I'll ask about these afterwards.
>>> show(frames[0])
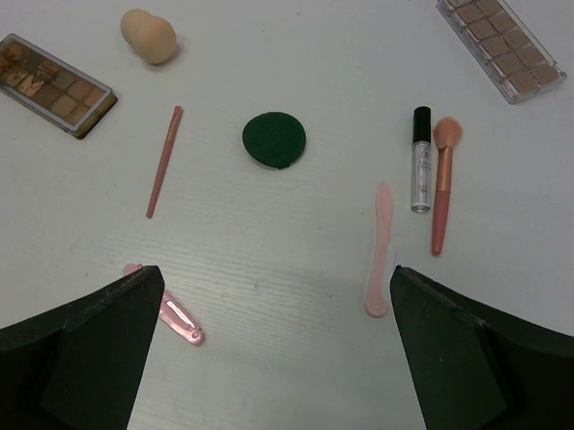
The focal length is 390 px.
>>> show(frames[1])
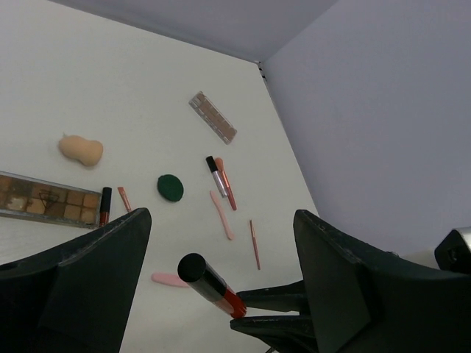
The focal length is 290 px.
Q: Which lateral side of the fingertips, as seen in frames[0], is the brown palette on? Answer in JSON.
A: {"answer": "left"}
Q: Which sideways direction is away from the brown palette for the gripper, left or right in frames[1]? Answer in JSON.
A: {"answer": "right"}
